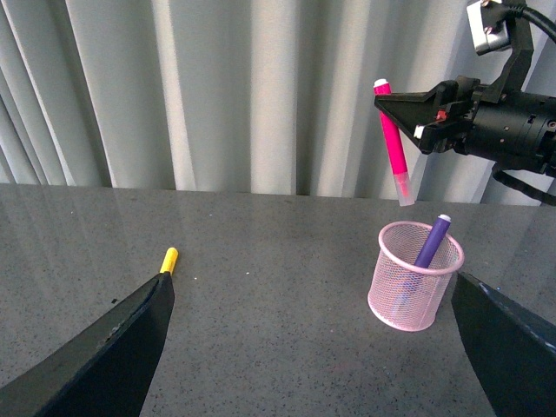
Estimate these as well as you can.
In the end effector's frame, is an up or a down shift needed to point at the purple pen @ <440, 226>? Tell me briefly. Go down.
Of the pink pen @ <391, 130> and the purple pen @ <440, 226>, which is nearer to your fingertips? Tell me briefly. Closest is the pink pen.
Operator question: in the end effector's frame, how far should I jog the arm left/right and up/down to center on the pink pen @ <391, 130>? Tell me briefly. Shift 0.099 m right and 0.027 m down.
